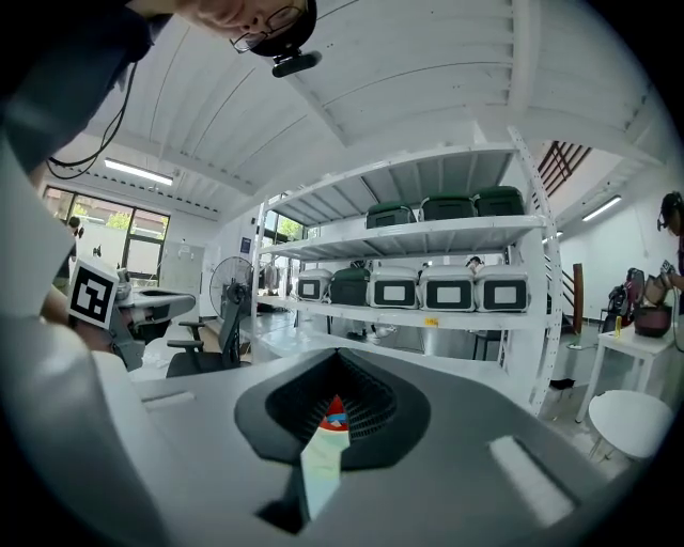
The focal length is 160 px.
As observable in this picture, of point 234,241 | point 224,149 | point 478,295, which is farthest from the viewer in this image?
point 234,241

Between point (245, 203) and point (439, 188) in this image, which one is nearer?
point (439, 188)

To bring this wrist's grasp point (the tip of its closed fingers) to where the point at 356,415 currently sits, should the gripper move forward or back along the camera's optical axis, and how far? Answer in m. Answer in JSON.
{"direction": "back", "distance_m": 0.027}

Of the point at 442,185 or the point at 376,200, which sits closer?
the point at 442,185

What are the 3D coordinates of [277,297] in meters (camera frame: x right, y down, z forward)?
(-0.519, 0.222, 1.235)

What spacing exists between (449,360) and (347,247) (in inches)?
44.76

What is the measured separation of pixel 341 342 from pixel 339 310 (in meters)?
0.666

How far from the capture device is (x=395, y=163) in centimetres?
78.0

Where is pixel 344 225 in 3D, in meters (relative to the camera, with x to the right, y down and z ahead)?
(0.030, -0.463, 1.650)

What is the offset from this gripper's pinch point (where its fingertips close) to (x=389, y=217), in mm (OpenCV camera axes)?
(287, -363, 793)

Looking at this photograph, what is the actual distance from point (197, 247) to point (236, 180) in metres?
1.916

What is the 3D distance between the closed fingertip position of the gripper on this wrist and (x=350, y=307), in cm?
82.4

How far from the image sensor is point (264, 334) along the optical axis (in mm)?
1351

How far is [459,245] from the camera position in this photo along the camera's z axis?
0.932 metres

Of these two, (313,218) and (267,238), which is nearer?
(313,218)

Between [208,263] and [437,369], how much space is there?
4.457 metres

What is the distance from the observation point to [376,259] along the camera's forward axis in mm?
1393

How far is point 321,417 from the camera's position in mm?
83

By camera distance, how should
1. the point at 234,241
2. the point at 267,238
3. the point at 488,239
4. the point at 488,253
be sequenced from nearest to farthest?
the point at 488,239, the point at 488,253, the point at 234,241, the point at 267,238

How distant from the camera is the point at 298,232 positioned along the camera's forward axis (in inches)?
237.08

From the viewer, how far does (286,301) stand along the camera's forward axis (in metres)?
1.079

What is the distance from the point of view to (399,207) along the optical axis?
0.871 meters

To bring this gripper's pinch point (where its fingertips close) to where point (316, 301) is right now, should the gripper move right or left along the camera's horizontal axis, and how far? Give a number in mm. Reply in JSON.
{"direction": "left", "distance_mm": 172}

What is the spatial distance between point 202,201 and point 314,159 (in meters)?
3.024

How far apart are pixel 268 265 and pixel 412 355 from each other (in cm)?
478.1

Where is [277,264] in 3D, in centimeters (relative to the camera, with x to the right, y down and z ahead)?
(-219.0, -19.3, 524.4)

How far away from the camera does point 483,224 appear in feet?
1.758
